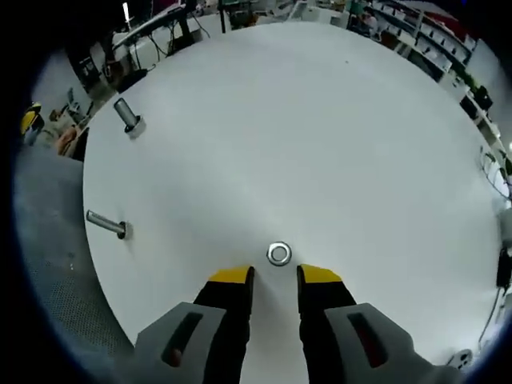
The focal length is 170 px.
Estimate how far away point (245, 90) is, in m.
0.220
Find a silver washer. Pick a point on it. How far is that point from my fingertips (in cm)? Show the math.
Where the fingertips would meet: pixel (281, 261), depth: about 12.8 cm
Silver washer: pixel (276, 246), depth: about 13.3 cm
Forward = object depth - fingertip depth = 13.3 - 12.8 = 0.5 cm
Right of the fingertips: about -0.4 cm
Down from the fingertips: about -1.1 cm
Distance = sqrt(forward^2 + right^2 + down^2) = sqrt(0.5^2 + (-0.4)^2 + (-1.1)^2) = 1.3 cm
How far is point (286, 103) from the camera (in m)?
0.204
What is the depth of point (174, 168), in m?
0.167
